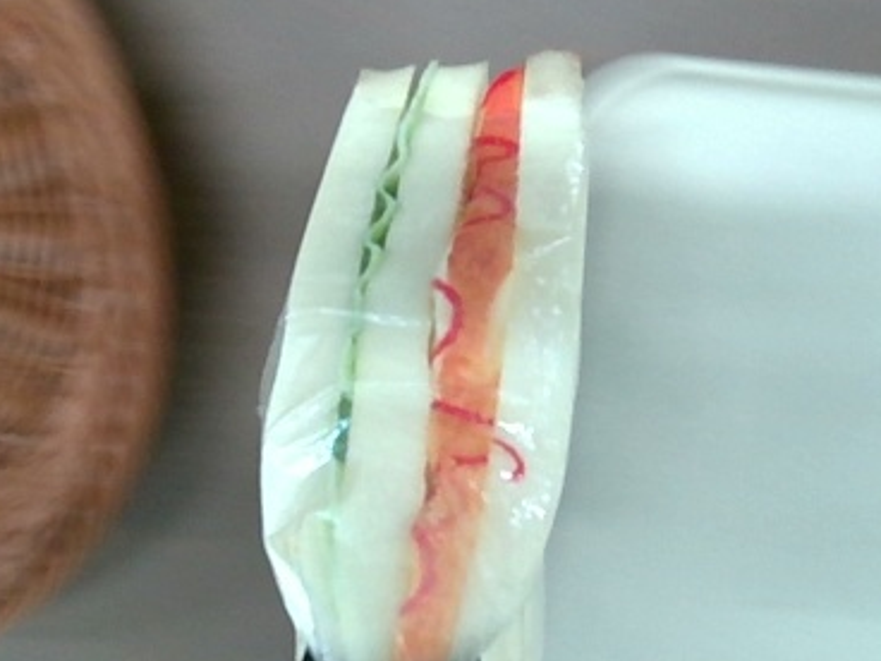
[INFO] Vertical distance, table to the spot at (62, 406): 1.9 cm
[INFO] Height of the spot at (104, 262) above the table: 5.6 cm
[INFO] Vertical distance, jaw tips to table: 15.1 cm
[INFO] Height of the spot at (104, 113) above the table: 5.8 cm
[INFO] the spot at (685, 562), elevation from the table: 0.0 cm
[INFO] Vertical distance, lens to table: 28.8 cm
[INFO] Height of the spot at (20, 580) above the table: 5.6 cm
